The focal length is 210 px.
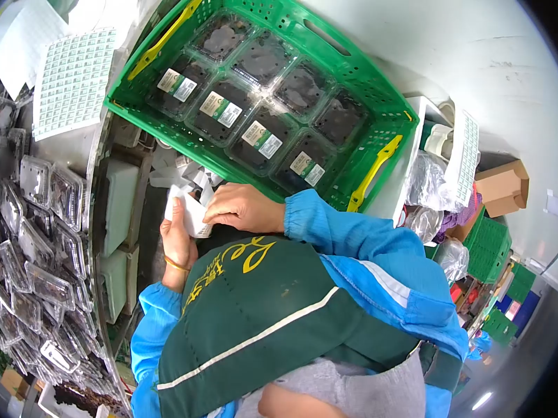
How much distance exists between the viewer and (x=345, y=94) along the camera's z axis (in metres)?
0.534

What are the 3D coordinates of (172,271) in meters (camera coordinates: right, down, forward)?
(-0.175, 0.106, 0.313)

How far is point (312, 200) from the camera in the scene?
0.344m

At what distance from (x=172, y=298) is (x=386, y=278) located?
0.315 meters

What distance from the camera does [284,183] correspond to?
56.7cm

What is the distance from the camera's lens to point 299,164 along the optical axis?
0.548 m

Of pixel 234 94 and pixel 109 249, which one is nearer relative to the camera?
pixel 234 94

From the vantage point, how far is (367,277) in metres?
0.178

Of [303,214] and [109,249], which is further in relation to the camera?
[109,249]

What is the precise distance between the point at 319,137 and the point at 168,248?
456 millimetres

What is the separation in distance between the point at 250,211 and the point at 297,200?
8.4 cm

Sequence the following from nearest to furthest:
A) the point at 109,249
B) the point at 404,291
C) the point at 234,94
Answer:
the point at 404,291 < the point at 234,94 < the point at 109,249

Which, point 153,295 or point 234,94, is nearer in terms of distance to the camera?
point 153,295

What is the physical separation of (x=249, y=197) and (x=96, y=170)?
392mm

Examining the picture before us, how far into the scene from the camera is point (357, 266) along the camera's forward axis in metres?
0.202

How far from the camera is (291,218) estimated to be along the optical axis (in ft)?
1.099

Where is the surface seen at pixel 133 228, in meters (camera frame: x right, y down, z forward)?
(-0.604, 0.084, 0.740)

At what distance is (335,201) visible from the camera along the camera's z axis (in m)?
0.606

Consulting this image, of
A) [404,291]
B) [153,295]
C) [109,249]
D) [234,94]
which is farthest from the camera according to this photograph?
[109,249]

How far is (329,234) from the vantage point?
1.093 ft

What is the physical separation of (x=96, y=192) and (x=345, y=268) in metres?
0.560

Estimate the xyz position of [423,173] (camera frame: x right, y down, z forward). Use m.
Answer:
(0.372, -0.088, 0.453)

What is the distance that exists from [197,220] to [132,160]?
563 mm
